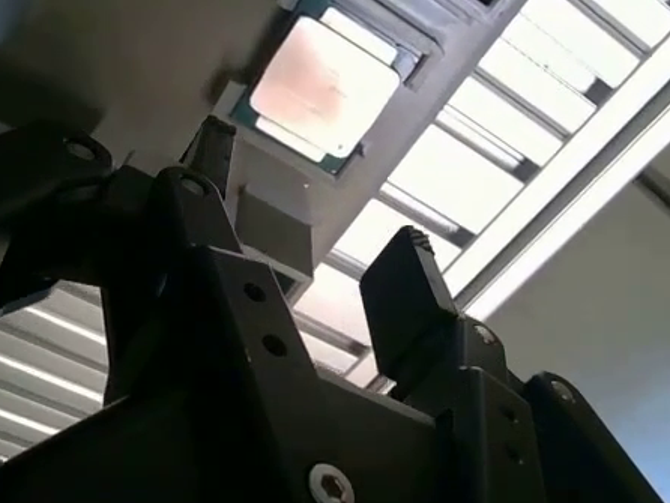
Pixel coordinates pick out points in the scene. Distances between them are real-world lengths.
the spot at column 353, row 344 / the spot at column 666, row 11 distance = 19.3 cm
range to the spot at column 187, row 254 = 9.1 cm
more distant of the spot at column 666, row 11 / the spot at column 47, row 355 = The spot at column 47, row 355
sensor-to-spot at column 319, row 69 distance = 19.9 cm
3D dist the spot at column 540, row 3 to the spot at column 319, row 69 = 8.5 cm
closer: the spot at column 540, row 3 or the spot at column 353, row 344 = The spot at column 540, row 3
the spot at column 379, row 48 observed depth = 19.9 cm
